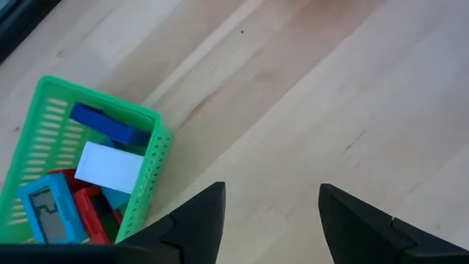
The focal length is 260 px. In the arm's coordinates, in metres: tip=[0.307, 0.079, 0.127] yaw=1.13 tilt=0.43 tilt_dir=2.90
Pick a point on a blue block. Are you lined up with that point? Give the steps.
Blue block: at (88, 116)
Going straight down, the gripper lands at: (272, 179)
Error right in the image ≈ -0.160 m
Error up in the image ≈ 0.058 m
Image right, in the arm's axes = (cos(yaw), sin(yaw)) = (cos(1.13), sin(1.13)) = (0.427, 0.904)
Image up, in the arm's axes = (-sin(yaw), cos(yaw)) = (-0.904, 0.427)
Move = error right * image right + error up * image up = -0.160 * (0.427, 0.904) + 0.058 * (-0.904, 0.427) = (-0.121, -0.120) m
New position = tip + move = (0.307, 0.079) + (-0.121, -0.120) = (0.186, -0.041) m
Length of the move = sqrt((-0.121)^2 + (-0.120)^2) = 0.170 m
Lined up (within 0.02 m)? 0.170 >= 0.02, so no
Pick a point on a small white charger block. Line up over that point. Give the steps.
Small white charger block: at (108, 167)
Going straight down, the gripper lands at: (272, 179)
Error right in the image ≈ -0.142 m
Error up in the image ≈ 0.013 m
Image right, in the arm's axes = (cos(yaw), sin(yaw)) = (cos(1.13), sin(1.13)) = (0.427, 0.904)
Image up, in the arm's axes = (-sin(yaw), cos(yaw)) = (-0.904, 0.427)
Move = error right * image right + error up * image up = -0.142 * (0.427, 0.904) + 0.013 * (-0.904, 0.427) = (-0.072, -0.123) m
New position = tip + move = (0.307, 0.079) + (-0.072, -0.123) = (0.235, -0.044) m
Length of the move = sqrt((-0.072)^2 + (-0.123)^2) = 0.143 m
Lined up to begin with (within 0.02 m)? 0.143 >= 0.02, so no
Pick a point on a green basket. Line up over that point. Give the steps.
Green basket: at (54, 137)
Going straight down, the gripper lands at: (272, 179)
Error right in the image ≈ -0.196 m
Error up in the image ≈ 0.040 m
Image right, in the arm's axes = (cos(yaw), sin(yaw)) = (cos(1.13), sin(1.13)) = (0.427, 0.904)
Image up, in the arm's axes = (-sin(yaw), cos(yaw)) = (-0.904, 0.427)
Move = error right * image right + error up * image up = -0.196 * (0.427, 0.904) + 0.040 * (-0.904, 0.427) = (-0.120, -0.160) m
New position = tip + move = (0.307, 0.079) + (-0.120, -0.160) = (0.187, -0.081) m
Length of the move = sqrt((-0.120)^2 + (-0.160)^2) = 0.200 m
Lined up to begin with (within 0.02 m)? 0.200 >= 0.02, so no
